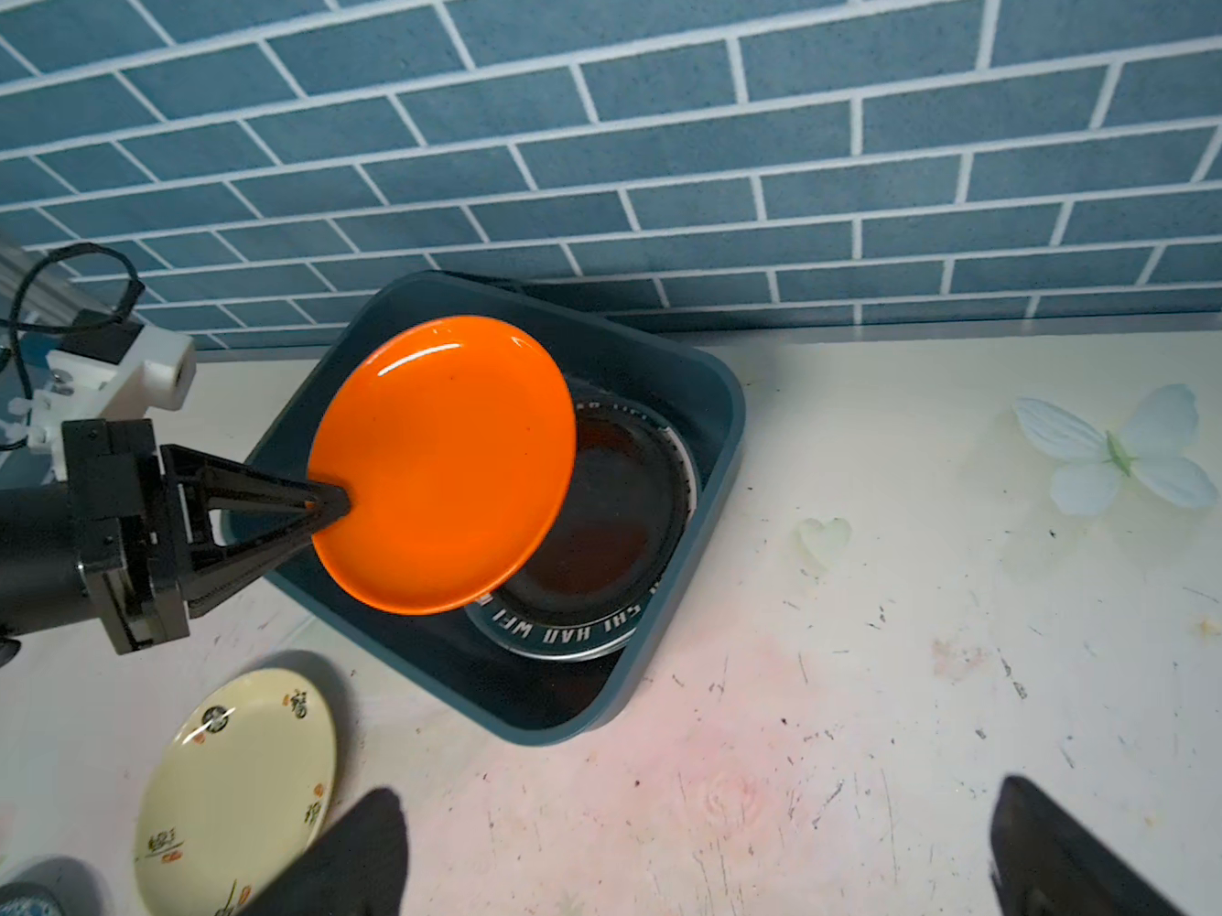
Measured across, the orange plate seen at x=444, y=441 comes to 14.1 cm.
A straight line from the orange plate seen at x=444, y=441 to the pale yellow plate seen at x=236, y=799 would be 29.7 cm long.
